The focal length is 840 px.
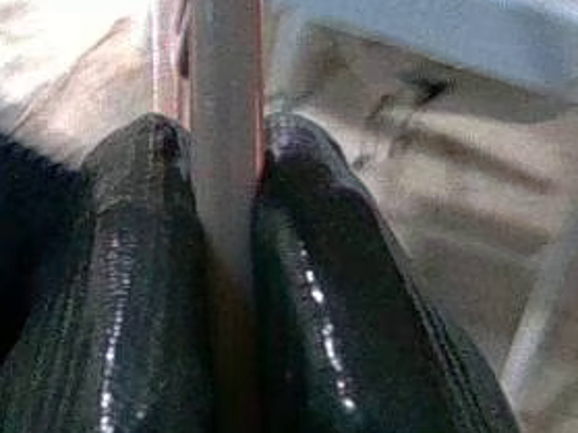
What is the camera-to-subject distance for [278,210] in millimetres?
72

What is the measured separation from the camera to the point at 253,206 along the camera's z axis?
75 mm

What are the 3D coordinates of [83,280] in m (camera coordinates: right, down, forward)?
(-0.016, 0.005, 0.064)

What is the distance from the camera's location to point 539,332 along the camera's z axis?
98.1 cm

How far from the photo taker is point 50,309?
64 mm

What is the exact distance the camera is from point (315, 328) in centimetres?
6.3

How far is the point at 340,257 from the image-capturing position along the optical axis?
6.7cm

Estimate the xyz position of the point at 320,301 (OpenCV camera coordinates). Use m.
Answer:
(0.002, 0.006, 0.065)

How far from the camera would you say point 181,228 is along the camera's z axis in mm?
70

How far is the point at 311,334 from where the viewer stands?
0.063m

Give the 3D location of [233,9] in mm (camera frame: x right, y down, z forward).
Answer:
(-5, -19, 77)

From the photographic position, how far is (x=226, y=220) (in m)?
0.074
